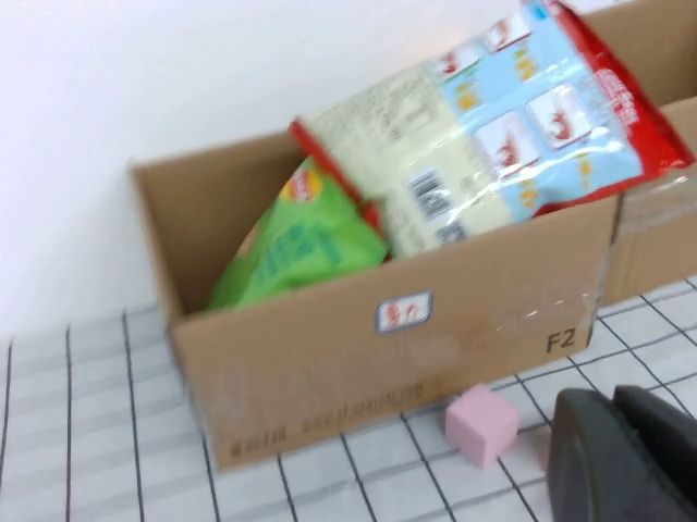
- Does a 9 cm opening suffice to grasp the pink cube at 481,425 across its width? Reply YES or NO.
- YES
- What distance separates the pink cube at 481,425 from the camera? (in cm)
- From where the picture was taken, the pink cube at 481,425 is about 44.3 cm away.
